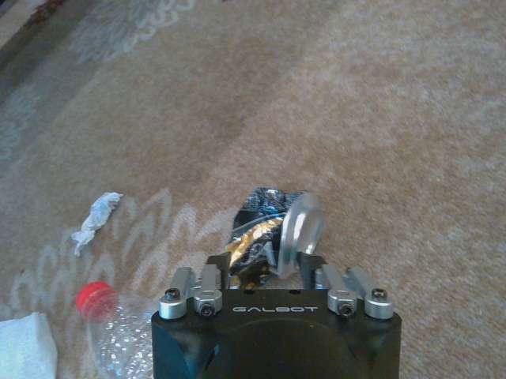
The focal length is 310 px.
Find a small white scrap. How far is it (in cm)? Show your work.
Location: (97, 220)
Edge pixels: (76, 248), (113, 192)
Size in pixels = sqrt((113 - 76)^2 + (248 - 192)^2) = 67 px
True size: about 7.5 cm
Distance = focal length * true size / size in pixels = 310 * 7.5 / 67 = 34.7 cm
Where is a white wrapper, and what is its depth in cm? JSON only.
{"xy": [24, 350], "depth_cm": 29.8}
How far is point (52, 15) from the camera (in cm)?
91.4
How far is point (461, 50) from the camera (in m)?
0.28
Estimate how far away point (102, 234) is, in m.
0.37
